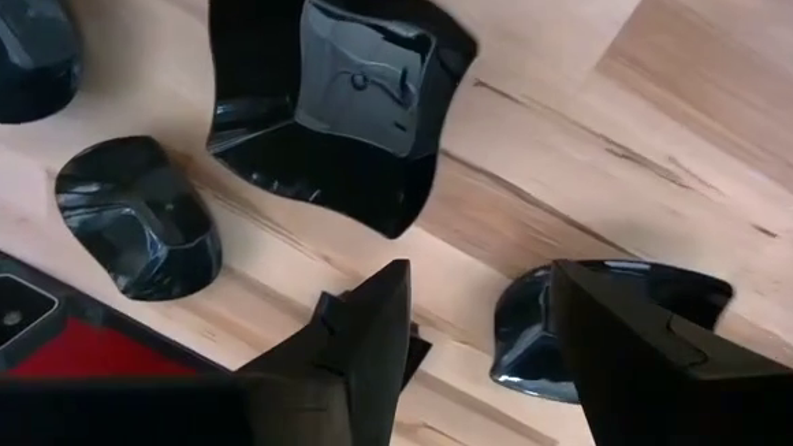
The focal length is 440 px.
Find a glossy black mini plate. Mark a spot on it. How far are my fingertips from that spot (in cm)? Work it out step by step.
Where the fingertips would meet: at (488, 275), depth ≈ 10.9 cm
Glossy black mini plate: at (343, 55), depth ≈ 16.7 cm
Ahead = object depth - fingertip depth = 16.7 - 10.9 = 5.8 cm
Right of the fingertips ≈ -4.9 cm
Down from the fingertips ≈ -7.3 cm
Straight-line distance = sqrt(ahead^2 + right^2 + down^2) = sqrt(5.8^2 + (-4.9)^2 + (-7.3)^2) = 10.5 cm
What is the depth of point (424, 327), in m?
0.245
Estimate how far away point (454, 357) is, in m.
0.251
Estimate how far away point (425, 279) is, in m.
0.227
